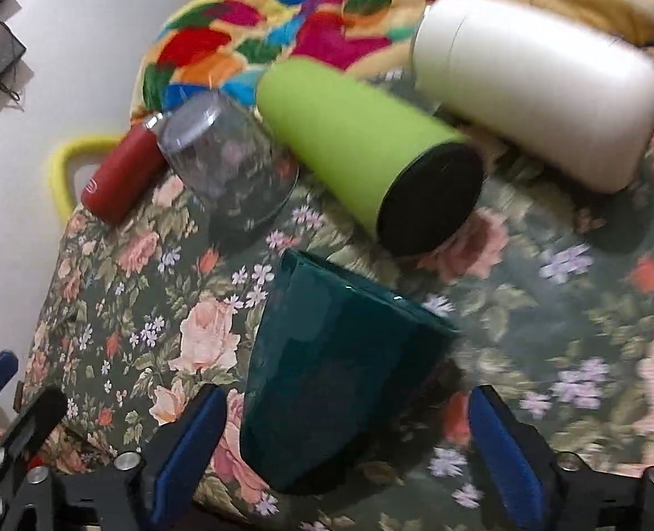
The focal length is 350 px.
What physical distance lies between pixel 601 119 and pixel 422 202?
0.308ft

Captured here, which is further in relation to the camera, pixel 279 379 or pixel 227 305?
pixel 227 305

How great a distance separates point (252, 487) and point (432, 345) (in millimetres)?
134

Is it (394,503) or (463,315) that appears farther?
(463,315)

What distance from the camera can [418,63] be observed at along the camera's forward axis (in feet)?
0.576

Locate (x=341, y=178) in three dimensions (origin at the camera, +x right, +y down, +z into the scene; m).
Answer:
(0.007, -0.043, 0.166)

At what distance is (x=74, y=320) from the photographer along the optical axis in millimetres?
377

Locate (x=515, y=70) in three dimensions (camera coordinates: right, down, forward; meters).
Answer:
(0.088, -0.097, 0.130)

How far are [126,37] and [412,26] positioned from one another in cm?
161.1

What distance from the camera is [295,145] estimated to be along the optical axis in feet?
0.687

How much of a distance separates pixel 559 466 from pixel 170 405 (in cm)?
22.2

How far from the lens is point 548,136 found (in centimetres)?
13.8

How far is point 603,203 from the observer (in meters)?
0.148

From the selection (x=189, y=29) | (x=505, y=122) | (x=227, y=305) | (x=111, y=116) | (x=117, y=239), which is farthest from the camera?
(x=111, y=116)

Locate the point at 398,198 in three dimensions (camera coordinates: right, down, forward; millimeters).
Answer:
(29, -28, 139)

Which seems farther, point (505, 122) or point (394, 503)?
point (505, 122)

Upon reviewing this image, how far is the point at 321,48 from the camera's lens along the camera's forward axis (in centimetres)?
47.7

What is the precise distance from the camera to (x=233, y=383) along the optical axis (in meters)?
0.191

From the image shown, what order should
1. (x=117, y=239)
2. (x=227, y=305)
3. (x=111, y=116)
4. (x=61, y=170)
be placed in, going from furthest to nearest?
(x=111, y=116) → (x=61, y=170) → (x=117, y=239) → (x=227, y=305)

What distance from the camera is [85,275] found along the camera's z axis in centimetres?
40.0

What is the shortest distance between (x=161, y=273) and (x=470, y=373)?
0.788 feet

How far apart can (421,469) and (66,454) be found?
50.1 centimetres

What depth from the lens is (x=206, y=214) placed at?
27.1cm
